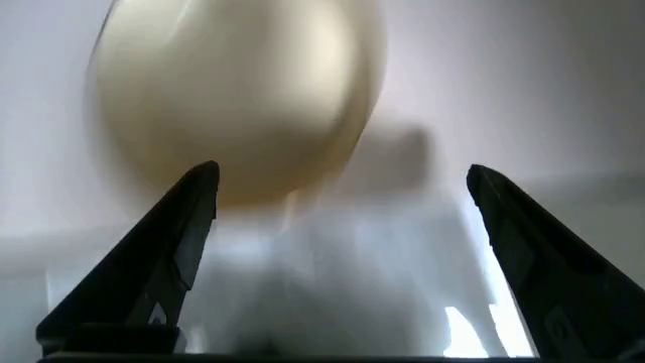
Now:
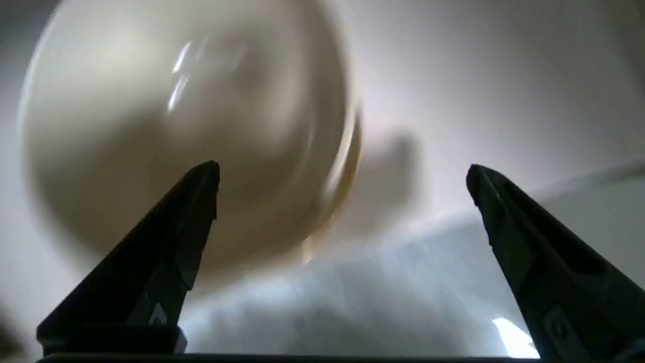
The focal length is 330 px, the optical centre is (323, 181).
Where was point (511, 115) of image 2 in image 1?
[530, 96]
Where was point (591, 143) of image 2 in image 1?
[603, 140]
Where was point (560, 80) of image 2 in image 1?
[589, 68]
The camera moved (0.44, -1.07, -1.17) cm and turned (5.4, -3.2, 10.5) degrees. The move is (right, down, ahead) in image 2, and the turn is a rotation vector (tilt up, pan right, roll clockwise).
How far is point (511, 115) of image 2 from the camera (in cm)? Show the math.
In image 1: (530, 96)
Lens distortion: small
With the camera's turn undone = (530, 96) rotated by (-5.4, 3.2, -10.5) degrees = (534, 88)
Disparity in y = 88 - 115 = -27 px
Pixels from centre = 88 - 181 = -93 px
Depth = (focal length · move down - pixels from centre · move ahead) / disparity = (330 · (-1.07) - (-93) · (-1.17)) / (-27) = (-353.1 - 108.81) / (-27) = -461.91 / (-27) = 17.1 cm
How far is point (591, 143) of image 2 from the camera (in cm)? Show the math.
In image 1: (603, 140)
Lens distortion: small
With the camera's turn undone = (603, 140) rotated by (-5.4, 3.2, -10.5) degrees = (622, 116)
Disparity in x = 622 - 591 = 31 px
Pixels from centre = 622 - 323 = 299 px
Depth = (focal length · move right - pixels from centre · move ahead) / disparity = (330 · 0.44 - 299 · (-1.17)) / 31 = (145.2 - (-349.83)) / 31 = 495.03 / 31 = 16.0 cm
